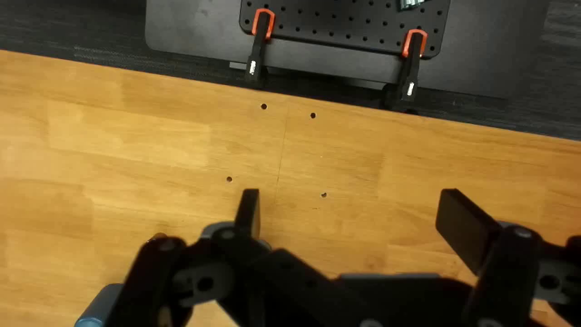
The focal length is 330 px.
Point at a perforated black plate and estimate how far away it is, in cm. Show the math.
Pixel: (345, 23)
Edges: (242, 29), (444, 29)
Size in the image = 444 - 242 = 202 px
True size: about 29.7 cm
Depth = focal length * true size / size in the image = 330 * 29.7 / 202 = 48.5 cm
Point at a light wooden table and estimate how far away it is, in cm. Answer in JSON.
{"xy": [149, 150], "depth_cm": 55.6}
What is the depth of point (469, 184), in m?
0.539
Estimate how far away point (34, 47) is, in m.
1.333
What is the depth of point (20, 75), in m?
0.546
